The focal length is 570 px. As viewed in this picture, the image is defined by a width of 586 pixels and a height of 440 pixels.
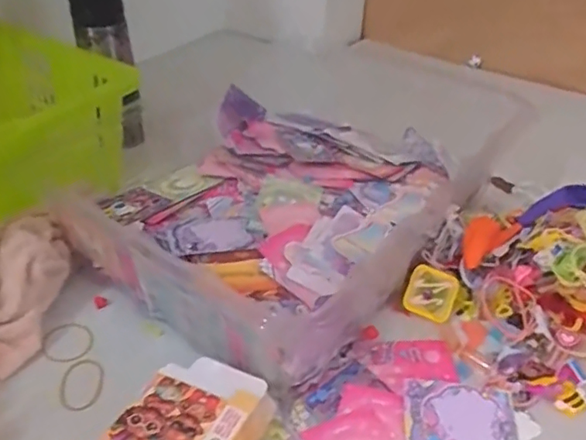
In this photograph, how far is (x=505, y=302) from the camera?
530 millimetres

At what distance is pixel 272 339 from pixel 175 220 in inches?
7.79

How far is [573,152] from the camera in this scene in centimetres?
77.7

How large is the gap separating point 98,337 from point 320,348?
20.8cm

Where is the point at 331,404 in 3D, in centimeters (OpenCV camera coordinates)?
(3.1, 14.7, 45.2)

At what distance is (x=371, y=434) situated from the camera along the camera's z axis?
1.404ft

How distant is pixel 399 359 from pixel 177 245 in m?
0.217

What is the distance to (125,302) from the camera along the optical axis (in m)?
0.535

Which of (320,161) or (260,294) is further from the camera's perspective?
(320,161)

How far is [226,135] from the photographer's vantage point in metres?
0.675

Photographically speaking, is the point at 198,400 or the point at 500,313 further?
the point at 500,313

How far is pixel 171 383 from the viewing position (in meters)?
0.427

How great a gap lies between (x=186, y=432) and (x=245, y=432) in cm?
4.2

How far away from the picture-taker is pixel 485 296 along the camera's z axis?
521mm

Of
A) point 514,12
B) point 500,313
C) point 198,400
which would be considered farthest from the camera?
point 514,12

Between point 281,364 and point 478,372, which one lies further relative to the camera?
point 478,372

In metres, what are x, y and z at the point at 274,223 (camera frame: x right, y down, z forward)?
(-0.017, 0.003, 0.532)

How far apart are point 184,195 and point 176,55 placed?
40.6cm

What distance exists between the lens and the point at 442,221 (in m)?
0.567

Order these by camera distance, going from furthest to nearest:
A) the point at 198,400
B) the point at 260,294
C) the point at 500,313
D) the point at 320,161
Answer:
the point at 320,161, the point at 500,313, the point at 260,294, the point at 198,400

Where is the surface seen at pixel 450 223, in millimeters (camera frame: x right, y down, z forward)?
(158, 3, 567)

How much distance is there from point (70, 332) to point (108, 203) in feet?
0.426

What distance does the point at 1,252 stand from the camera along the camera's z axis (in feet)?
1.606
